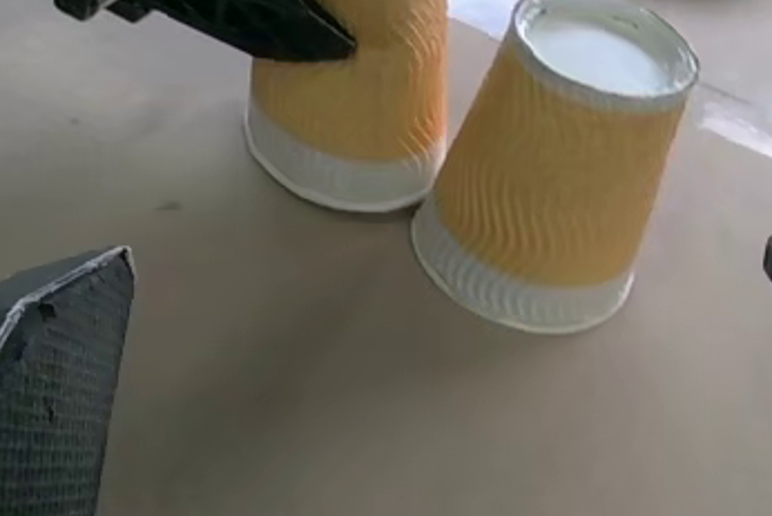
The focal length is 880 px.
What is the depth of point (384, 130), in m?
0.286
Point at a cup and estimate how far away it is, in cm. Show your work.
Position in the image: (527, 231)
Edges: (463, 128), (655, 193)
Size in pixels = √((655 − 463)² + (193 − 128)²) = 203 px
Real size ≈ 6.2 cm
Distance from the camera = focal length × real size ÷ size in pixels = 880 × 6.2 ÷ 203 = 26.9 cm
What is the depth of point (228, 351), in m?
0.249
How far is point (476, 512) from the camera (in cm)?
22.4
